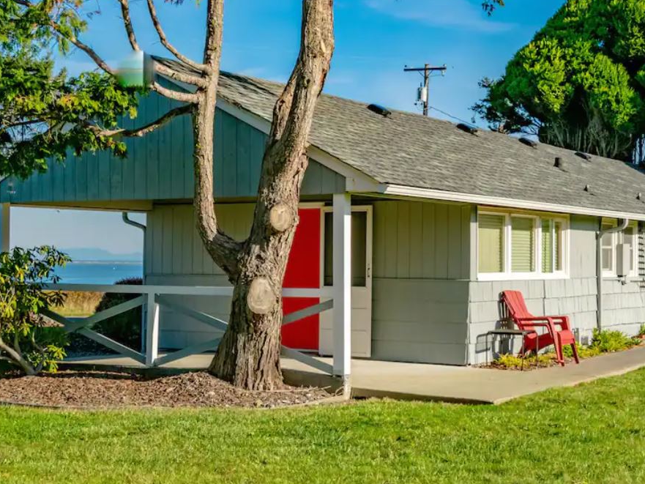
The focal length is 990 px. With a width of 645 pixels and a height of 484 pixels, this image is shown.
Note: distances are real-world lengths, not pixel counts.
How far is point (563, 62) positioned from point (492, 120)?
4921 mm

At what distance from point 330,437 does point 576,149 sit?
93.6ft

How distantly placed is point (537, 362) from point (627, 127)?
2025 centimetres

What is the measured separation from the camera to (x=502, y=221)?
15.5 meters

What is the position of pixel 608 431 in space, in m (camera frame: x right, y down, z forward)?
(2.58, 1.72, 9.27)

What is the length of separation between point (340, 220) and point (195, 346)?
257cm

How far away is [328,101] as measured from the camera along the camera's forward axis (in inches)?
653

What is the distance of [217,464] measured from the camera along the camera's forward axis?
7.76 metres

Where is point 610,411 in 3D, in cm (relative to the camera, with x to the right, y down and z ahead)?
(293, 173, 1046)

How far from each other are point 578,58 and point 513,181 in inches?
751

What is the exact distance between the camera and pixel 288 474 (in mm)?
7475

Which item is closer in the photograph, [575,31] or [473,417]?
[473,417]

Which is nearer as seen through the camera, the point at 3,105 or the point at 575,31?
the point at 3,105

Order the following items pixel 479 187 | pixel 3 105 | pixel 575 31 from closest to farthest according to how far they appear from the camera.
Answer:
pixel 3 105 → pixel 479 187 → pixel 575 31

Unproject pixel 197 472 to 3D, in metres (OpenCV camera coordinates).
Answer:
(-0.94, 1.74, 7.48)

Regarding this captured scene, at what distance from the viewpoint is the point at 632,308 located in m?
20.0

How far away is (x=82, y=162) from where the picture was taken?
15472 mm

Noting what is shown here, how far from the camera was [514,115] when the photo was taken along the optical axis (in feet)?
122

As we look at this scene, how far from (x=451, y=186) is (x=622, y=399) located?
365cm

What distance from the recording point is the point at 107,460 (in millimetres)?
7862

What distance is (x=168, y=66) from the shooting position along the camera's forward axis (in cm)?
1289

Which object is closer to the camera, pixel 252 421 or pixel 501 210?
pixel 252 421

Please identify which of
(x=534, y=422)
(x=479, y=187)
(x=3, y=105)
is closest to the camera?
(x=534, y=422)
